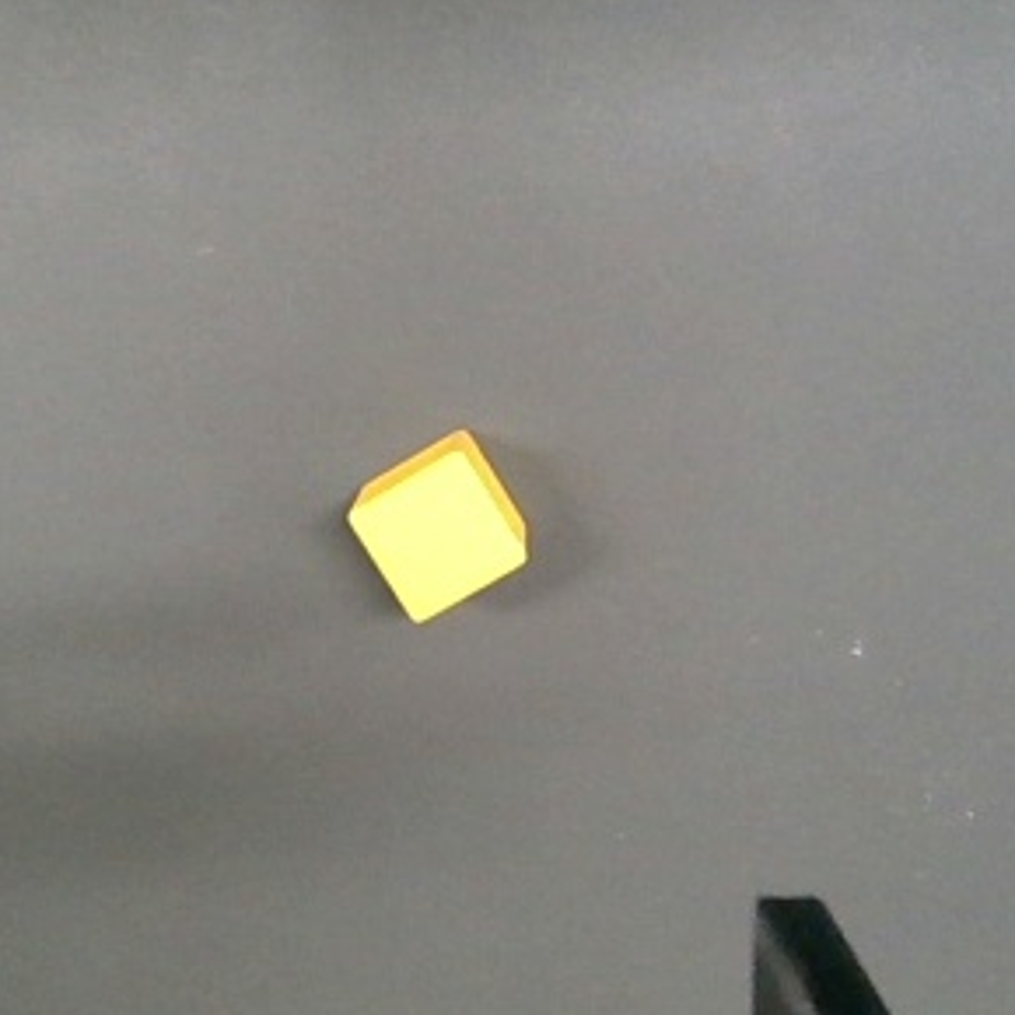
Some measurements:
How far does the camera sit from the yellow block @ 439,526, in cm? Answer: 51.3 centimetres.
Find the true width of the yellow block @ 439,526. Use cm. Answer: 5.7 centimetres.
